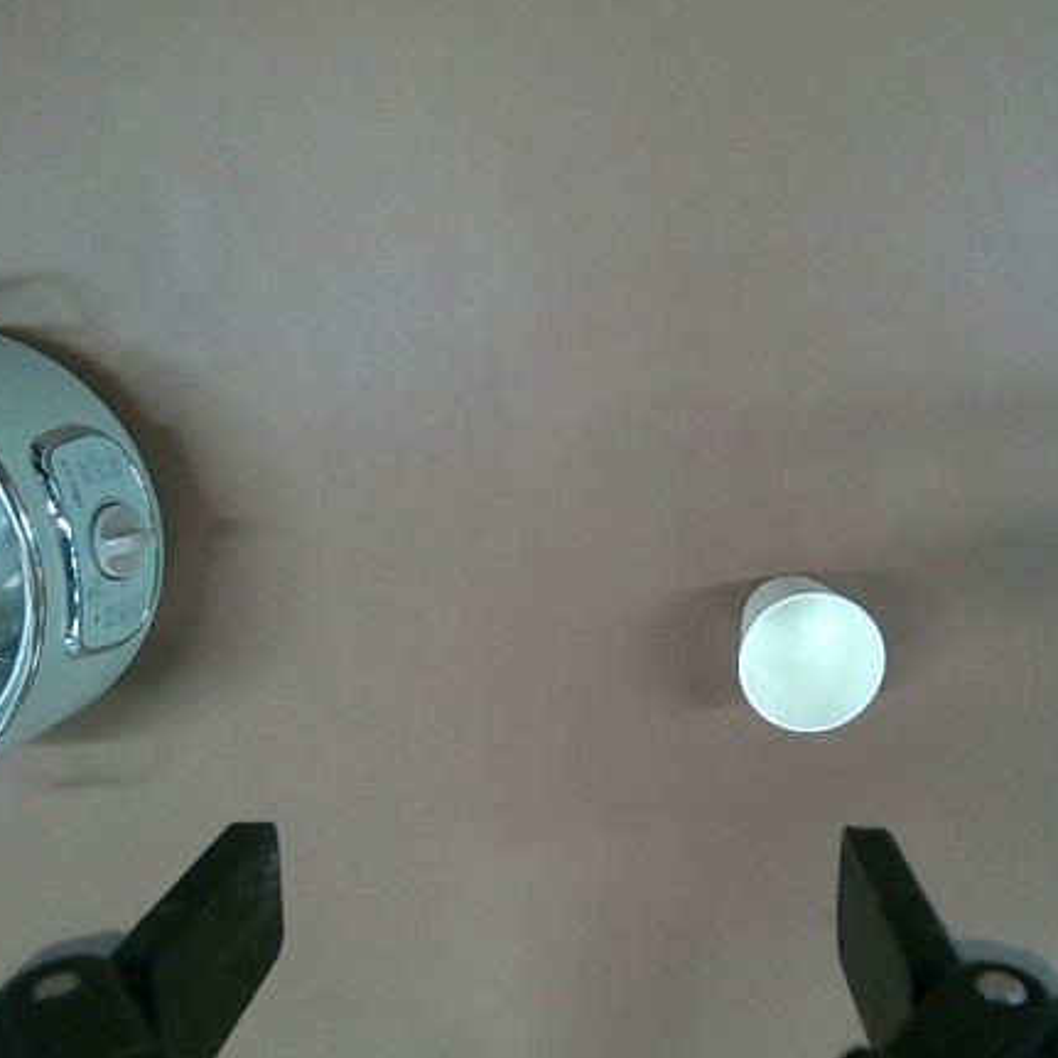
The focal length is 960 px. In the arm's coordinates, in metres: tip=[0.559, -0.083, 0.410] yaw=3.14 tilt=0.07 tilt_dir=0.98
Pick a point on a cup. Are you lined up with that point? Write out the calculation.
Cup: pixel (811, 656)
Going straight down, the gripper lands at: (628, 522)
Offset right in the image: about 0.099 m
Offset up in the image: about -0.064 m
Image right, in the arm's axes = (cos(yaw), sin(yaw)) = (cos(3.14), sin(3.14)) = (-1.000, 0.002)
Image up, in the arm's axes = (-sin(yaw), cos(yaw)) = (-0.002, -1.000)
Move = offset right * image right + offset up * image up = 0.099 * (-1.000, 0.002) + (-0.064) * (-0.002, -1.000) = (-0.099, 0.064) m
Target = tip + move = (0.559, -0.083) + (-0.099, 0.064) = (0.460, -0.019) m
Length of the move = sqrt((-0.099)^2 + 0.064^2) = 0.118 m
Lined up (within 0.02 m)? 0.118 >= 0.02, so no
